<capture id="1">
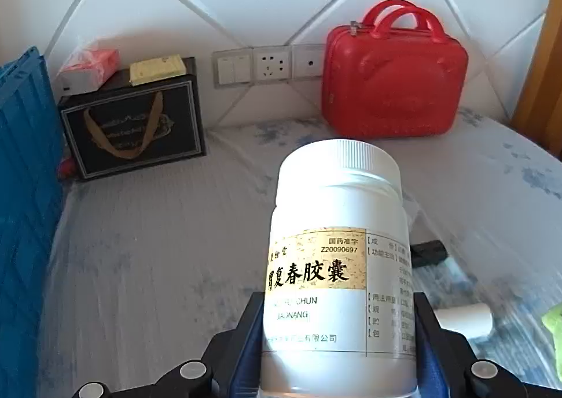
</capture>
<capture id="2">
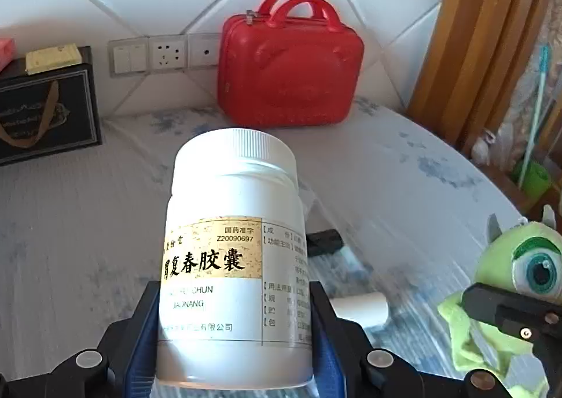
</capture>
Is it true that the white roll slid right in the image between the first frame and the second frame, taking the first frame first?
no
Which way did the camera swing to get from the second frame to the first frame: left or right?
left
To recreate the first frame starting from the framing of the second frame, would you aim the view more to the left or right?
left
